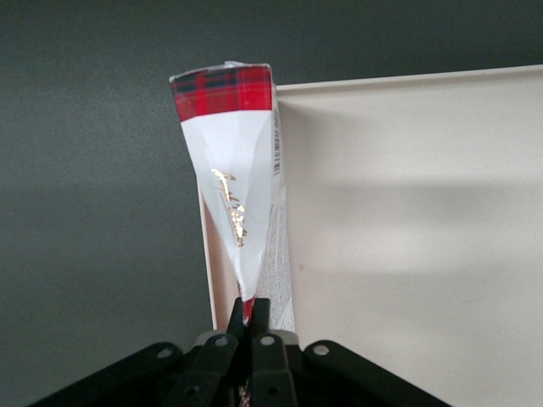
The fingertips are 85 millimetres off the table.
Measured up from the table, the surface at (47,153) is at 0 millimetres.
